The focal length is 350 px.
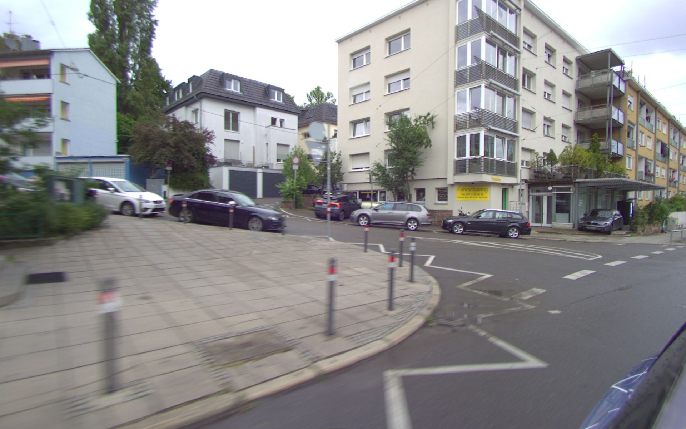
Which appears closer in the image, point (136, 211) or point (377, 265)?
point (377, 265)

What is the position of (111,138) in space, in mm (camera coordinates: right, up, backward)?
(-20550, 6226, -32134)

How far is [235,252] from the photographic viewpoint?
849 cm

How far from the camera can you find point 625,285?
23.1 ft

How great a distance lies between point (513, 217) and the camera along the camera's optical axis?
18.3m

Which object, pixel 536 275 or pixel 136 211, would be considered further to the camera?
pixel 136 211

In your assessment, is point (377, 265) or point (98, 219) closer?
point (377, 265)

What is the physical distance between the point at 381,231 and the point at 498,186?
38.3 feet

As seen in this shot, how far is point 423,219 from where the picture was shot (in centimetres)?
1880

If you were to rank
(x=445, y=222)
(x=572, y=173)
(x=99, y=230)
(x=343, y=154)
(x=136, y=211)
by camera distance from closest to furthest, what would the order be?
(x=99, y=230), (x=136, y=211), (x=445, y=222), (x=572, y=173), (x=343, y=154)

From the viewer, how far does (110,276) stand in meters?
5.95

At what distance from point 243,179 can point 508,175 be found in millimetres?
22158

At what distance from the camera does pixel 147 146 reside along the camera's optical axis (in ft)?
85.6

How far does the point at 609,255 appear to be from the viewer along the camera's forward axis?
11.4 metres

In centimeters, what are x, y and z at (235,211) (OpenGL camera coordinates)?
(-384, -4, -1320)

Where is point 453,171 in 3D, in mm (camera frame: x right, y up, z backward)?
(7396, 2388, -22772)

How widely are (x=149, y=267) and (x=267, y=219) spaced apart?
6.56 m

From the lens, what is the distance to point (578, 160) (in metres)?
23.6

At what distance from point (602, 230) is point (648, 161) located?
24374 millimetres

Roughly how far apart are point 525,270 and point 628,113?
113 feet

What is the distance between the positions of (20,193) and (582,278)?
13.1 meters

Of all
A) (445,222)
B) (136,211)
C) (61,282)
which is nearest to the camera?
(61,282)

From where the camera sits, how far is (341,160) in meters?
29.0
